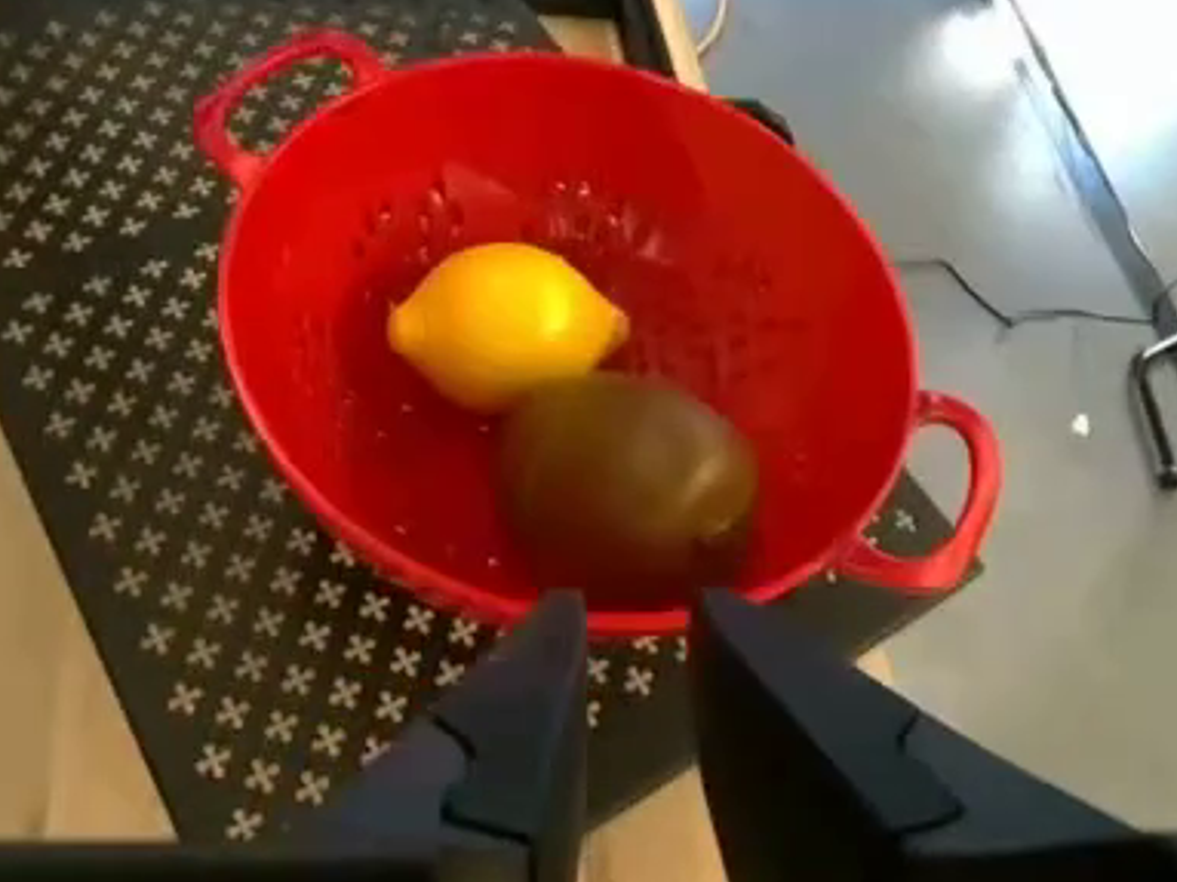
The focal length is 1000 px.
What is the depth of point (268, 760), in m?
0.22
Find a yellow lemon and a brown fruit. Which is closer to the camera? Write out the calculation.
Yellow lemon: at (511, 321), depth ~ 23.5 cm
Brown fruit: at (622, 484), depth ~ 20.6 cm
Compare the depths: 20.6 < 23.5
Answer: brown fruit
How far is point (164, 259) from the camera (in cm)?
28.4
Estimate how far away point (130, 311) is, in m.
0.27
